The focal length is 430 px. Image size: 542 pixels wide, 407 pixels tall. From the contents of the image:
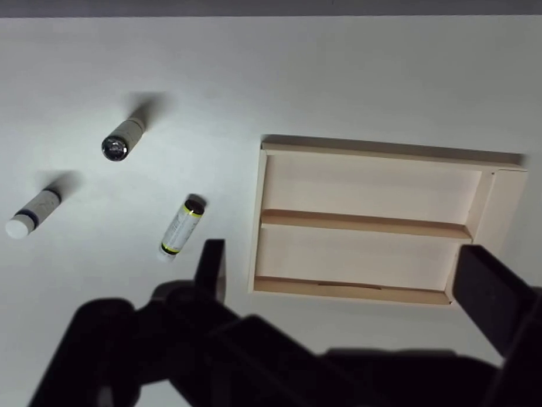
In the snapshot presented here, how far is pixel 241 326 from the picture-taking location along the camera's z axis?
9.5 cm

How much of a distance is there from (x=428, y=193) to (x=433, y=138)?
64 mm

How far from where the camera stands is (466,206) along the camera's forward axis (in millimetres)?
508

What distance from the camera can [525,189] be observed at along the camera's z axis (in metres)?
0.505

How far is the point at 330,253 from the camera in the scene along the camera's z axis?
0.525 meters

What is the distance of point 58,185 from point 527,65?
1.686ft

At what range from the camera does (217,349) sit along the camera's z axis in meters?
0.092

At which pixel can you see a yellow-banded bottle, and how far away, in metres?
(181, 228), 0.479 metres

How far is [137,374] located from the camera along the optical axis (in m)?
0.112

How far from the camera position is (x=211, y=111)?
0.450m

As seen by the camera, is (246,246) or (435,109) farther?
(246,246)

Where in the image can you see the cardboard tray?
(501, 209)

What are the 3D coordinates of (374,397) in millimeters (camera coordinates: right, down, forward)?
(18, 33, 73)

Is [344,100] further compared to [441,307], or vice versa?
[441,307]

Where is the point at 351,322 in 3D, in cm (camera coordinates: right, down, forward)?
(10.7, 15.8, 57.2)

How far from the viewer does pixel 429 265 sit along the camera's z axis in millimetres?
537

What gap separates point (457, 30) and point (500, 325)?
37.8 centimetres

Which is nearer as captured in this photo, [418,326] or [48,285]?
[48,285]

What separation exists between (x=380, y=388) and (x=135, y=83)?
0.416 m
